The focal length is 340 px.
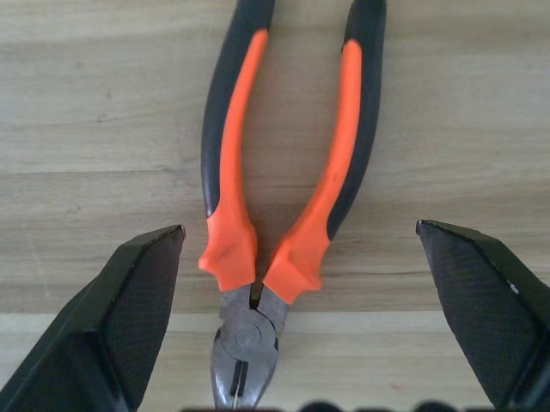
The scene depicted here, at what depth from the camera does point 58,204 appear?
0.14m

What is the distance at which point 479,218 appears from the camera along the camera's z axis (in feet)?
0.43

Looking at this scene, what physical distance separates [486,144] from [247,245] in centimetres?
9.5

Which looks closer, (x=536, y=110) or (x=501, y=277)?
(x=501, y=277)

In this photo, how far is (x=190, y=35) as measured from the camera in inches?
4.68

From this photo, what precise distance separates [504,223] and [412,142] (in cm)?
5.0

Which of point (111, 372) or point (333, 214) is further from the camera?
point (333, 214)

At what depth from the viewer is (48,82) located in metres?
0.12

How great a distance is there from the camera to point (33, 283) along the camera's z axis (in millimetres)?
143

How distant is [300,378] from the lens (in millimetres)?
147

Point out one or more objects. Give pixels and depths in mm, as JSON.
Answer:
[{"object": "pliers", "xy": [339, 142], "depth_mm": 111}]

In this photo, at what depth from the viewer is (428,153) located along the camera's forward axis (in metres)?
0.12

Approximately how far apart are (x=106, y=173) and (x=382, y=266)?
0.12 m

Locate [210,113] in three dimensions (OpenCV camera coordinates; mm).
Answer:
(-19, -30, 111)

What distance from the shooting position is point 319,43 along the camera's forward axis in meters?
0.12

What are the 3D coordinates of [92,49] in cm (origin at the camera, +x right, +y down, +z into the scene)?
(-6.4, -5.6, 12.1)

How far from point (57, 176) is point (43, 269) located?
4.1 cm

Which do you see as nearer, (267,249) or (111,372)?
(111,372)
